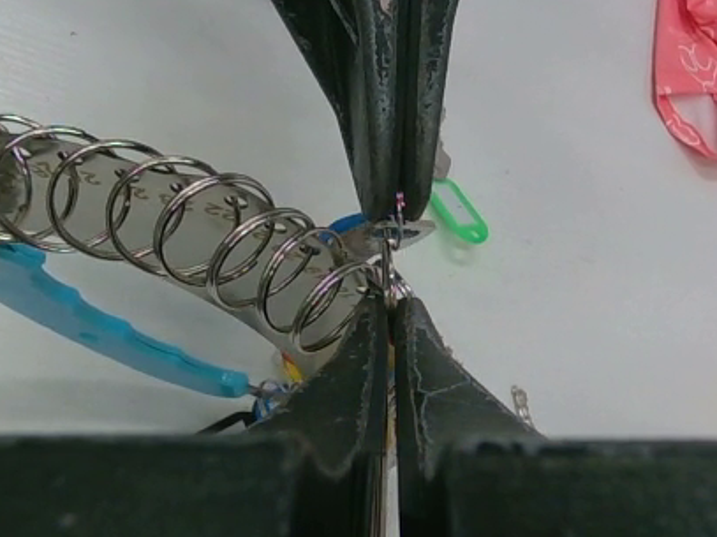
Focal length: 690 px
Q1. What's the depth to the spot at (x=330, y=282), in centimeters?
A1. That's 14.3 cm.

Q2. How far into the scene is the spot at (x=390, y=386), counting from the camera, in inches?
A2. 3.9 in from the camera.

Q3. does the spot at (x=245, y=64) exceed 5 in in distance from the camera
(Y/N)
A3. Y.

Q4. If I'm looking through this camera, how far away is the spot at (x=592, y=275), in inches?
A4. 15.8 in, roughly.

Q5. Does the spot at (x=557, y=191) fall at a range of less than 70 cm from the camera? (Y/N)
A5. Y.

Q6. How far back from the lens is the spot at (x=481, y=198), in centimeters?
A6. Depth: 37.7 cm.

